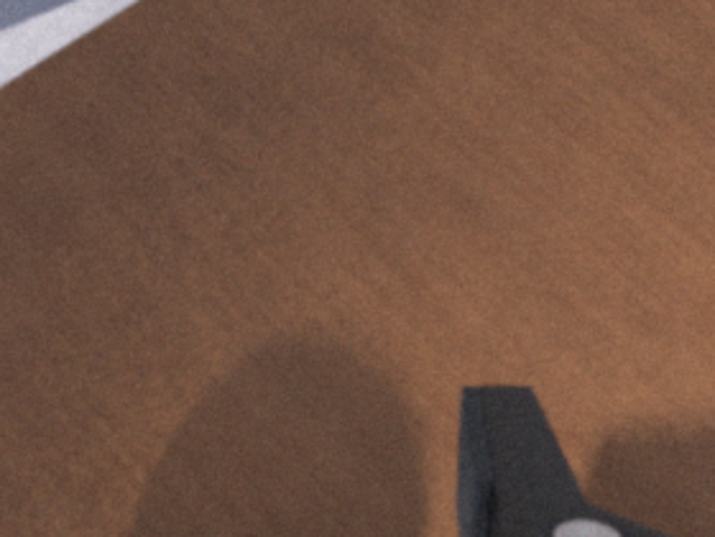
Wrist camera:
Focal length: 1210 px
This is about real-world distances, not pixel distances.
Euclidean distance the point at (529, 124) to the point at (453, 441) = 10.5 cm.
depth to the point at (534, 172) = 35.4 cm.
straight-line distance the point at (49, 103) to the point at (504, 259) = 14.3 cm.
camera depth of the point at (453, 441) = 31.2 cm.
